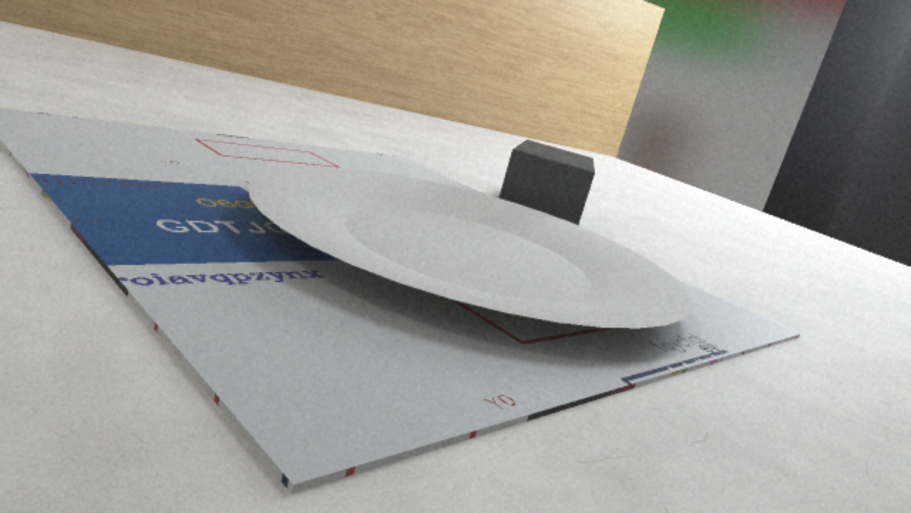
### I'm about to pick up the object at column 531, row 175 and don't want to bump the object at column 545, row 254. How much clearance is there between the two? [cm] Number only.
1.9

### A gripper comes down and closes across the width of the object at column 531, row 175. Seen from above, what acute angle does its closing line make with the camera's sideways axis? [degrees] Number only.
7

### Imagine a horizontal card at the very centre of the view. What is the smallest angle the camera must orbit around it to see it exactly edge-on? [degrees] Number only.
16

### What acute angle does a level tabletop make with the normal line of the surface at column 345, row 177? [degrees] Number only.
80

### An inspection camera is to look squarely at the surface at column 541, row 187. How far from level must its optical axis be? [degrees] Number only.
0

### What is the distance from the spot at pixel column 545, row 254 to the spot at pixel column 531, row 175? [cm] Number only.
11.4

